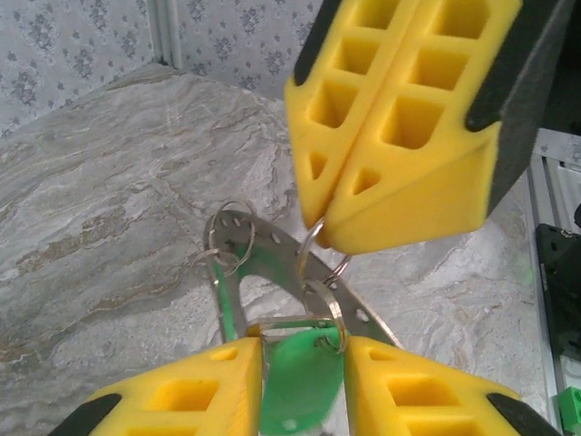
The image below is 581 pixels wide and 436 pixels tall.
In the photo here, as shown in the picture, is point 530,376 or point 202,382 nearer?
point 202,382

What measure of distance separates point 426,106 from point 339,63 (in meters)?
0.026

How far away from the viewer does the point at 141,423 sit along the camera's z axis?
5.8cm

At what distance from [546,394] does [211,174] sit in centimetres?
44.3

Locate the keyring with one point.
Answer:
(252, 239)

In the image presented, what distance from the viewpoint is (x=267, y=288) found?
0.383m

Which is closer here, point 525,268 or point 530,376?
point 530,376

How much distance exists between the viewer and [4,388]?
289 mm

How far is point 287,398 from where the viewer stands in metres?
0.106

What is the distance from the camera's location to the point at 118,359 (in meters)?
0.314

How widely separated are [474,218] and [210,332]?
0.301 meters

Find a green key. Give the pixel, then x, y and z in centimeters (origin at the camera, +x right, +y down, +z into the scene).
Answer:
(297,392), at (0.2, 5.0, 10.5)

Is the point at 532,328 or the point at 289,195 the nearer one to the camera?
the point at 532,328

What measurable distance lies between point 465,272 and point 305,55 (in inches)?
15.93

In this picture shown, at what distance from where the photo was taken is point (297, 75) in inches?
3.58

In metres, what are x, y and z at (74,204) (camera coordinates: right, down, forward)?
(-0.256, -0.016, 0.440)

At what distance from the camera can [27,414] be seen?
278mm

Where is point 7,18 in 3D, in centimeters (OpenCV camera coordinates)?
(-38.3, -27.0, 50.5)

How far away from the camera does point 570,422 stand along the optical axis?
0.308 metres
